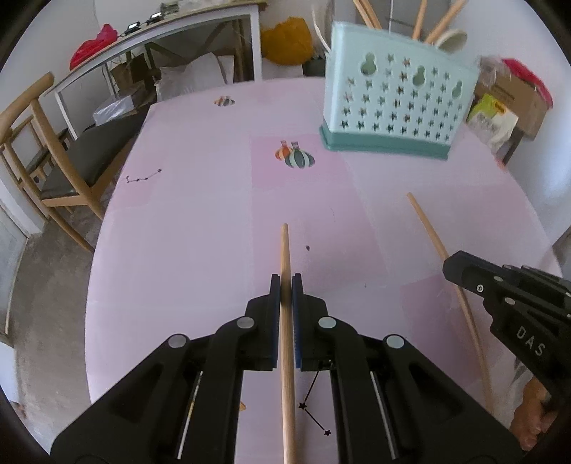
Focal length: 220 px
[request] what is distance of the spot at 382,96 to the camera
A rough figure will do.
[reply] Close to 18 cm.
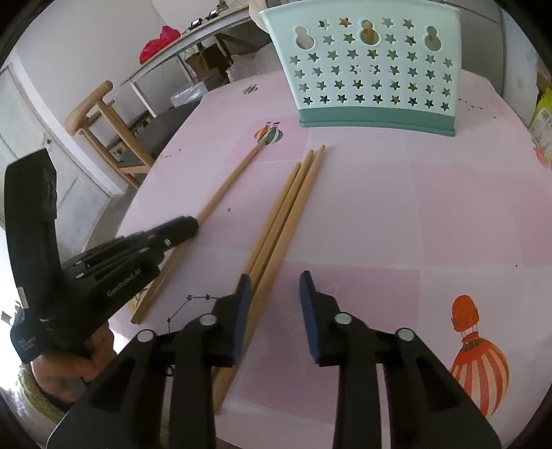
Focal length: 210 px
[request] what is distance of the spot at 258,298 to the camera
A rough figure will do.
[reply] Close to 13 cm.
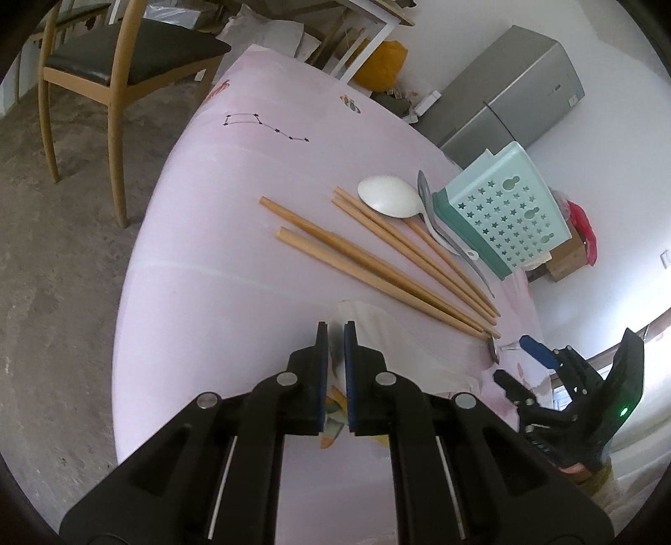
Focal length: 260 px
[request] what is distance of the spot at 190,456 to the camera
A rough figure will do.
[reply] Close to 4 cm.
